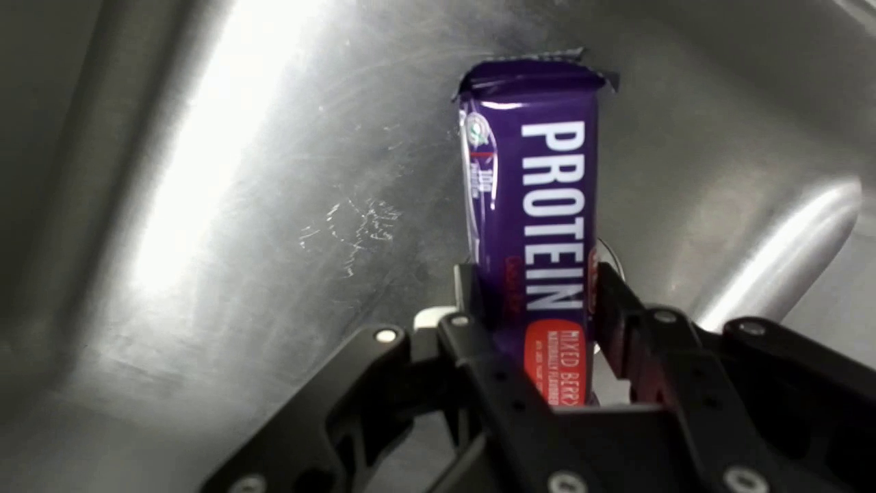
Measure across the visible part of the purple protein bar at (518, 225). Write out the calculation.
Actual size ≈ 3.6 cm
Opposite edges: (467, 223), (594, 230)
Size in the image = sqrt((594 - 467)^2 + (230 - 223)^2) = 127 px
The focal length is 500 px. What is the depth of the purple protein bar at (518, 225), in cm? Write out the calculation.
Depth = focal length * actual size / size in the image = 500 * 3.6 / 127 = 14.2 cm
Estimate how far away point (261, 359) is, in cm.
33.1
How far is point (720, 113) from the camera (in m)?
0.294
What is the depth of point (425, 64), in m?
0.274
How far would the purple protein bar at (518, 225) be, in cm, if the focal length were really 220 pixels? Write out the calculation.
Depth = focal length * actual size / size in the image = 220 * 3.6 / 127 = 6.2 cm
